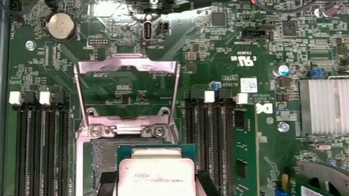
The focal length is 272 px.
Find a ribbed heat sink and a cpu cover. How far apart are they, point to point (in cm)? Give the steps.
Ribbed heat sink: at (330, 106), depth ≈ 20.0 cm
Cpu cover: at (145, 65), depth ≈ 20.8 cm
Gap across the image ≈ 14.1 cm
Depth gap = 20.8 - 20.0 = 0.8 cm
Total distance = √(gap across the image² + depth gap²) = √(14.1² + 0.8²) = 14.1 cm
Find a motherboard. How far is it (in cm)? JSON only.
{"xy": [129, 18], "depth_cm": 21.2}
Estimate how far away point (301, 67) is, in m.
0.215
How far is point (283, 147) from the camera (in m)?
0.208
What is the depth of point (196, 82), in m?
0.210
